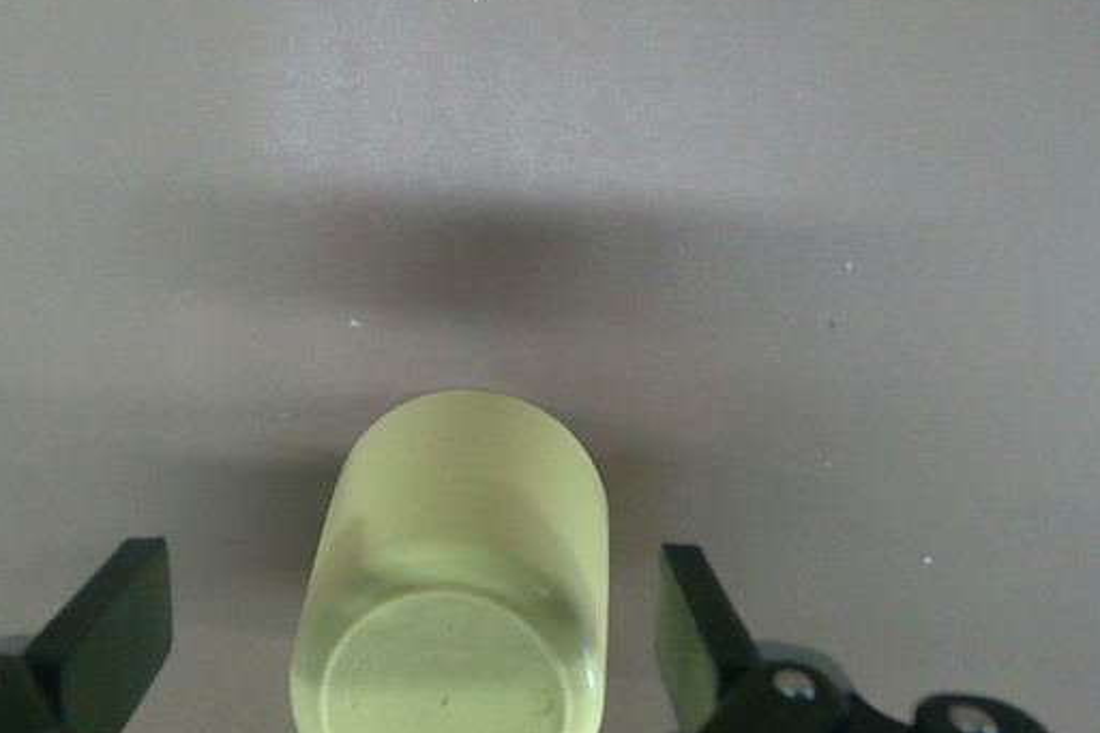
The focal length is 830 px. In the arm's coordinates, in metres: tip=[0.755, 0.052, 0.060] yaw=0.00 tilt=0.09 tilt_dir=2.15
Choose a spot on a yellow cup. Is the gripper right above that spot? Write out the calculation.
Yellow cup: pixel (451, 644)
Going straight down, the gripper lands at: (422, 564)
Offset right in the image ≈ 0.007 m
Offset up in the image ≈ -0.005 m
Image right, in the arm's axes = (cos(yaw), sin(yaw)) = (cos(0.00), sin(0.00)) = (1.000, 0.000)
Image up, in the arm's axes = (-sin(yaw), cos(yaw)) = (0.000, 1.000)
Move = offset right * image right + offset up * image up = 0.007 * (1.000, 0.000) + (-0.005) * (0.000, 1.000) = (0.007, -0.005) m
Target = tip + move = (0.755, 0.052) + (0.007, -0.005) = (0.762, 0.047) m
Length of the move = sqrt(0.007^2 + (-0.005)^2) = 0.009 m
Lined up (within 0.02 m)? 0.009 < 0.02, so yes
